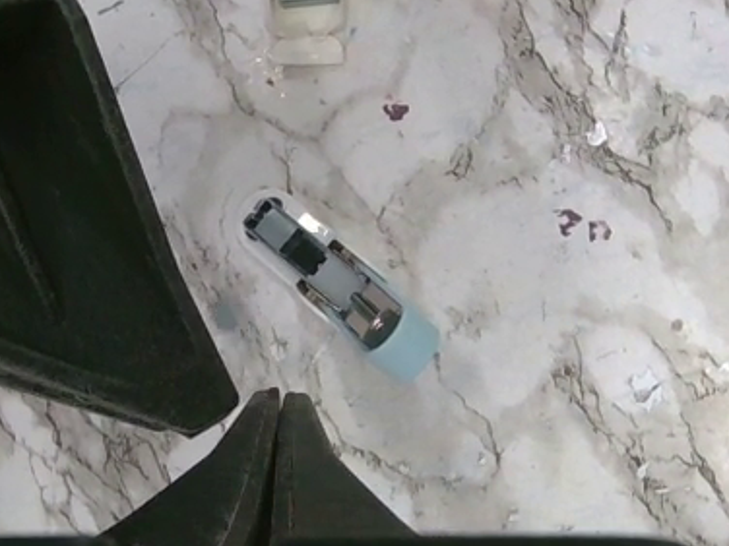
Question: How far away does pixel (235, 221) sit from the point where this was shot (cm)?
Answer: Roughly 31.0 cm from the viewpoint.

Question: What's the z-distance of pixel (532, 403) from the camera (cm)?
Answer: Around 28.7 cm.

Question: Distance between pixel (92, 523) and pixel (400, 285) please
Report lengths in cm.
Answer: I get 16.2 cm.

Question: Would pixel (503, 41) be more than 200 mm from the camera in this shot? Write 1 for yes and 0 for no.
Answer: 1

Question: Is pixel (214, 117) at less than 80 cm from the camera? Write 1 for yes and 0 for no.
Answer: 1

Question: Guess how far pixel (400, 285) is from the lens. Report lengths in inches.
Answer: I'd estimate 11.8 in.

